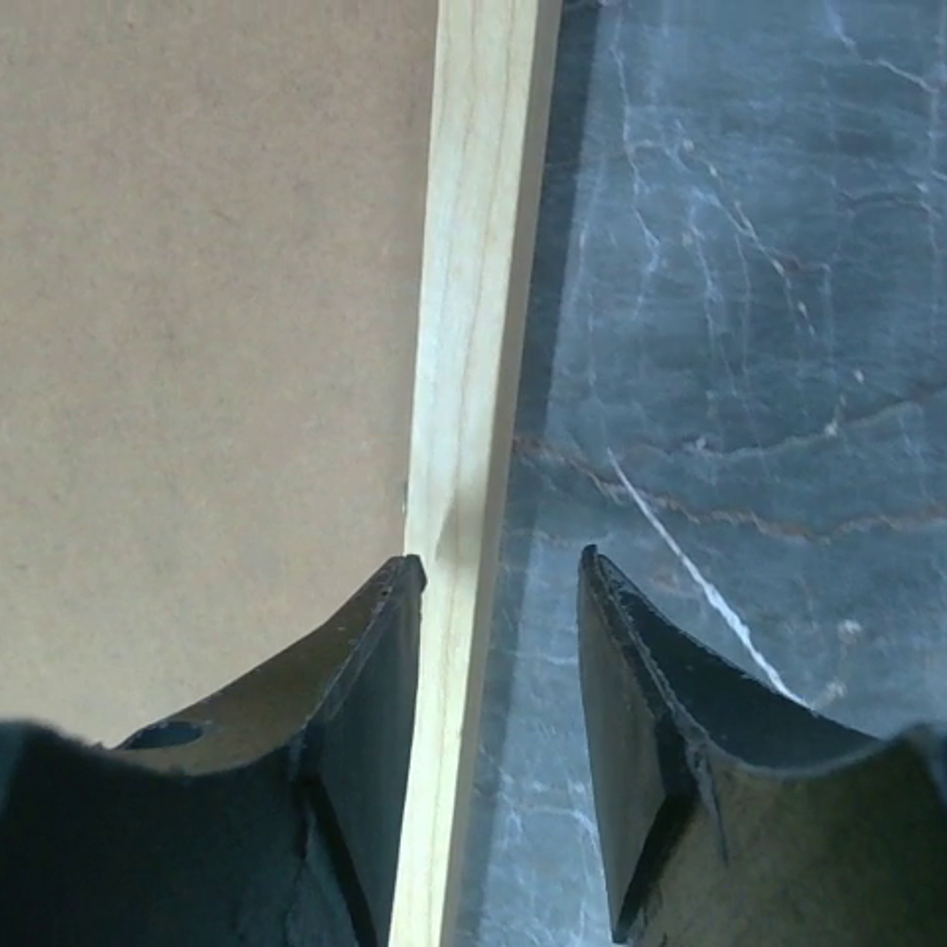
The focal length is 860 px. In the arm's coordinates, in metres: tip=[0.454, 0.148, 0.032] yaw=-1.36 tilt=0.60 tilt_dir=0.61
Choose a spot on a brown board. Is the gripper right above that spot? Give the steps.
Brown board: pixel (48, 216)
Going straight down, the gripper lands at: (527, 525)
Gap right in the image ≈ -0.094 m
Gap up in the image ≈ 0.058 m
Image right, in the arm's axes = (cos(yaw), sin(yaw)) = (cos(-1.36), sin(-1.36)) = (0.209, -0.978)
Image up, in the arm's axes = (-sin(yaw), cos(yaw)) = (0.978, 0.209)
Move = gap right × image right + gap up × image up = -0.094 × (0.209, -0.978) + 0.058 × (0.978, 0.209) = (0.037, 0.104) m
New position = tip + move = (0.454, 0.148) + (0.037, 0.104) = (0.491, 0.252) m
Distance to move = √(0.037² + 0.104²) = 0.110 m
Lined up (within 0.02 m)? 0.110 ≥ 0.02, so no
